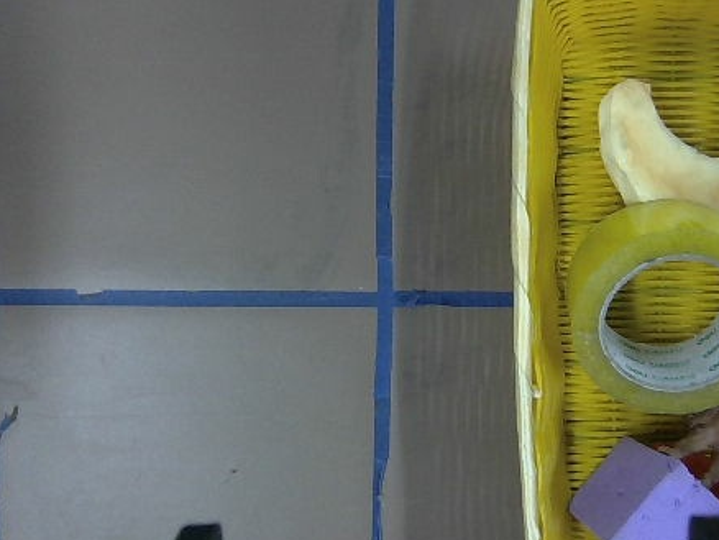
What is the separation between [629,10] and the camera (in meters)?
0.443

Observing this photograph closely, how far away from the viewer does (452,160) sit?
1.546 ft

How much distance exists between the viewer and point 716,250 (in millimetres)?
382

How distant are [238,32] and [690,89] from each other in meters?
0.280

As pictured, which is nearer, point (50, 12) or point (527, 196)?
point (527, 196)

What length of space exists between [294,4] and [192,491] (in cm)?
31.0

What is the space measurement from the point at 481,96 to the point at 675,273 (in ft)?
0.539

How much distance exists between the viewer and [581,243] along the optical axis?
44.0cm

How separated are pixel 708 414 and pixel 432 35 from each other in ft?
0.913

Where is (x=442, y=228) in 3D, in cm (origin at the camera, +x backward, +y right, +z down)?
(-47.4, 5.2, -2.6)

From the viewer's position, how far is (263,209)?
47.4cm

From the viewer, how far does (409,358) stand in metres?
0.479

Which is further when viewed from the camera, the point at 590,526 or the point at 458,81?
the point at 458,81

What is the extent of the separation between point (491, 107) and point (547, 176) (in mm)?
59

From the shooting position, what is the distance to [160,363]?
482 mm

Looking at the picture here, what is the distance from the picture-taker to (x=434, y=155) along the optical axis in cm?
47.1

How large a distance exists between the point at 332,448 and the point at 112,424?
0.454ft

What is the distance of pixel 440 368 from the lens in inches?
18.88

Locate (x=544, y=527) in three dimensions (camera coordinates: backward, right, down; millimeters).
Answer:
(-412, 101, 140)

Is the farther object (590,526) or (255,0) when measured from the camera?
(255,0)

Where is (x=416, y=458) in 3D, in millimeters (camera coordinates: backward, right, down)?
(-483, 36, 120)
